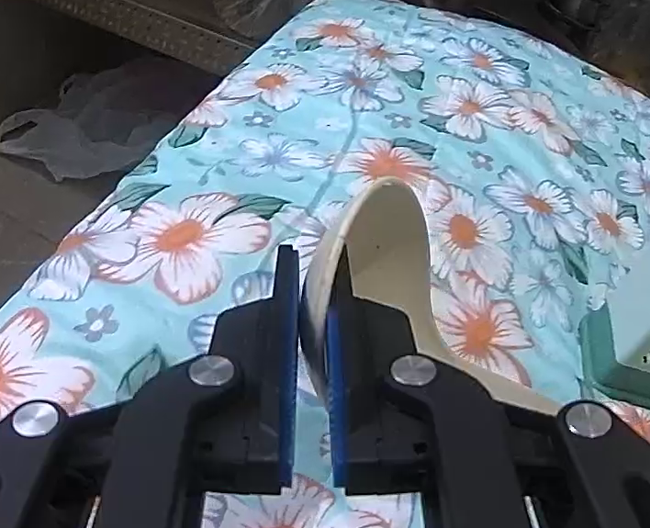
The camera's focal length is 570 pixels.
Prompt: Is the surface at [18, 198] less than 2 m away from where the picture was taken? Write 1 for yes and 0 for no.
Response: 1

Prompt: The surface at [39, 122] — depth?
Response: Approximately 0.899 m.

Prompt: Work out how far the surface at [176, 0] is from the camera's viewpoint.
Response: Approximately 0.664 m.

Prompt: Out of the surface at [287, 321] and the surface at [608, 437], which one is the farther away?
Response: The surface at [287, 321].

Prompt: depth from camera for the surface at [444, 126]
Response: Approximately 0.364 m.

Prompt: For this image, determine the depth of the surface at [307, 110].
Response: Approximately 0.343 m.

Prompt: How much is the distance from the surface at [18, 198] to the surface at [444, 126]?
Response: Approximately 0.755 m.

